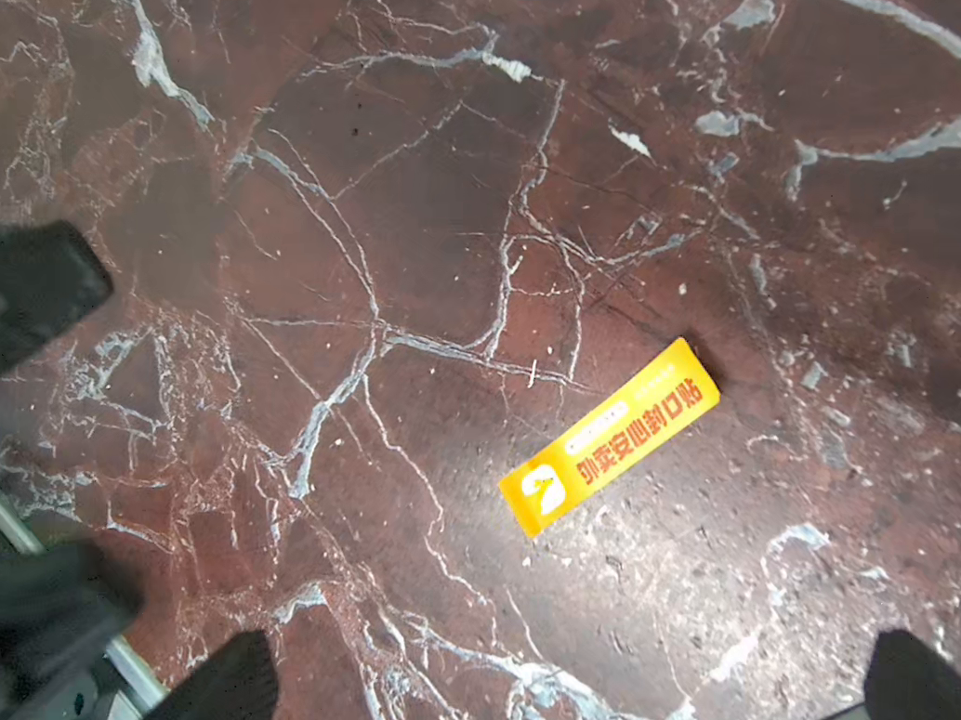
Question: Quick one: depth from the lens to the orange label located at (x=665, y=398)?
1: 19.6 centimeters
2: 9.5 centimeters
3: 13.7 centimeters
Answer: 1

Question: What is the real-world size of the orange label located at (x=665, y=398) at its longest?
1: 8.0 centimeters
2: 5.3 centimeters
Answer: 1

